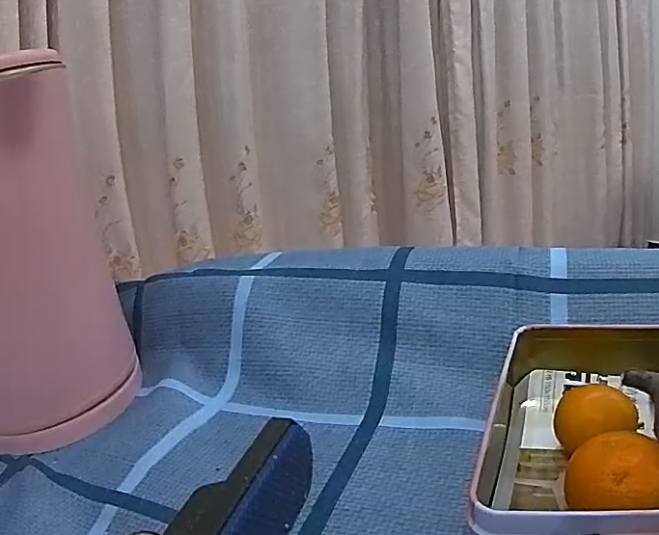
(1) Compared to the spot at column 314, row 502, how much farther from the lens is the spot at column 359, row 126?
Solution: 3.5 ft
(2) camera distance: the spot at column 641, row 185 less than the spot at column 158, row 189?
Solution: no
(3) The spot at column 314, row 71 closer than 2 ft to the lens?
Solution: no
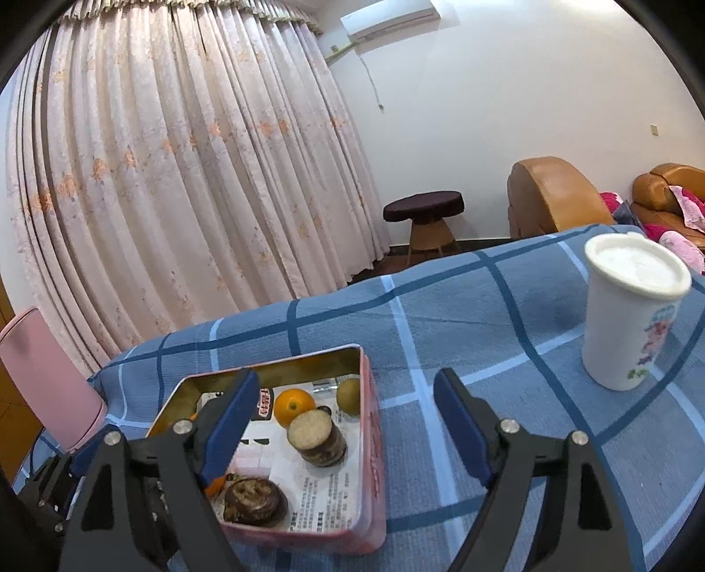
(4) Compared to the spot at column 218, row 276, how much farther from the lens is the spot at column 412, row 98?
Solution: 1.9 ft
(5) camera distance: the spot at column 432, row 508 less than the spot at column 462, row 208?
Solution: yes
(6) The spot at column 326, row 471 closer than 0.3 ft to the lens?
Solution: no
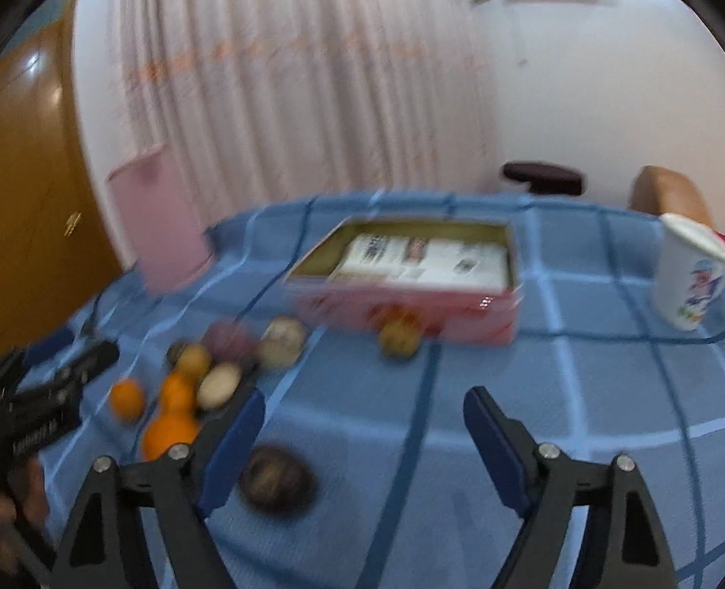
(7) Compared to the spot at column 491, row 336, how much farther from the lens is the spot at column 580, row 186?
Solution: 4.1 ft
(8) camera distance: the spot at column 269, row 548 less than the spot at column 287, row 175?
Solution: yes
(9) The spot at column 252, row 352 closer than 0.3 ft to the lens?
Solution: no
